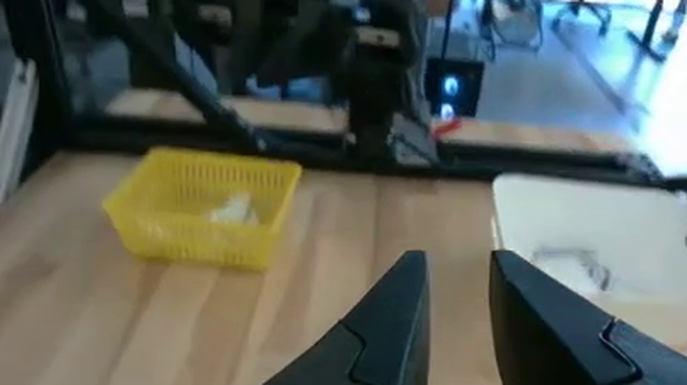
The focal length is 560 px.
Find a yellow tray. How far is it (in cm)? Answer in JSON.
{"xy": [179, 186], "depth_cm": 57.1}
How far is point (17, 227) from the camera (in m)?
0.52
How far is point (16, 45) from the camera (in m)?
0.57
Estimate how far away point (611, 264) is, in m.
0.57
